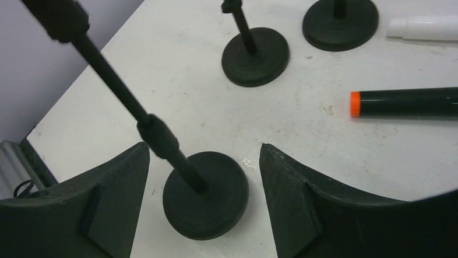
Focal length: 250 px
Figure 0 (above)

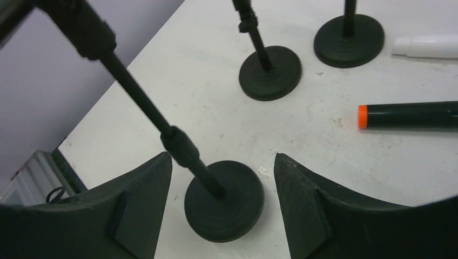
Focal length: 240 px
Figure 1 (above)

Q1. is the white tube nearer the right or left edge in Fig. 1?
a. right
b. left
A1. a

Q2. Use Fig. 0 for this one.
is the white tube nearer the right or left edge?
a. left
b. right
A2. b

